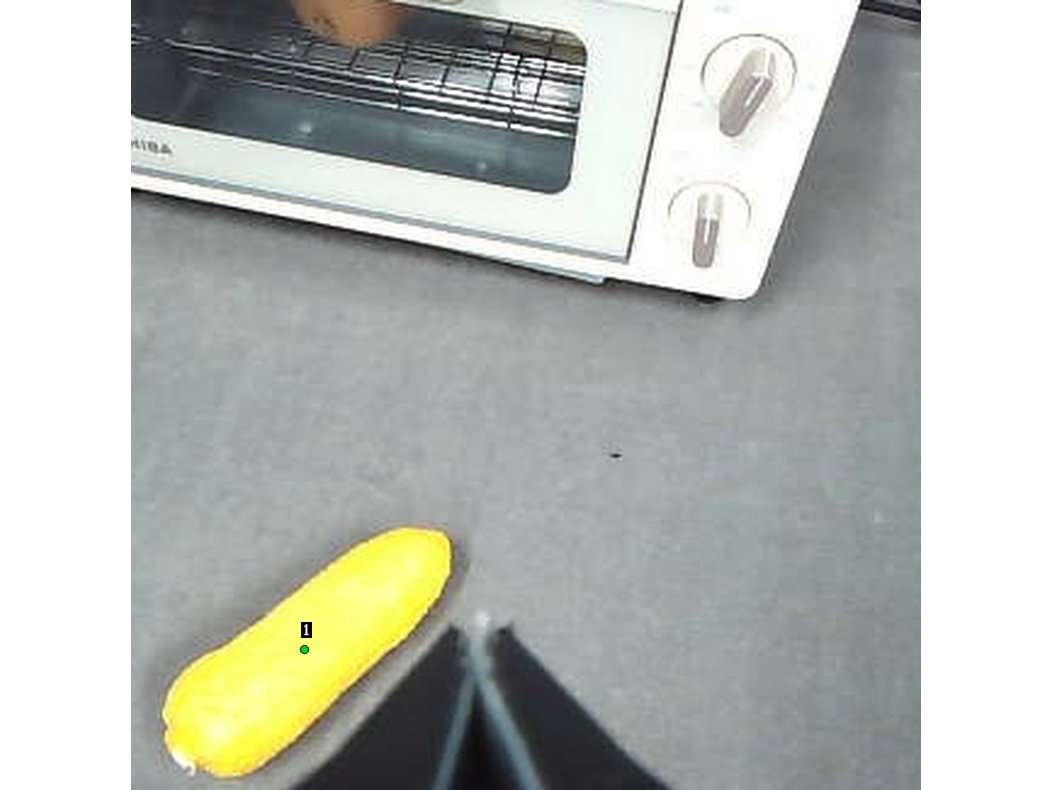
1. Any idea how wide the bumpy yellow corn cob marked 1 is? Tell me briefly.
Roughly 0.043m.
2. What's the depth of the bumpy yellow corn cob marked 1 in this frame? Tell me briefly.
The camera is 0.410m from the bumpy yellow corn cob marked 1.
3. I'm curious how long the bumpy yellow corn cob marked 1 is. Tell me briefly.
Estimated 0.132m.
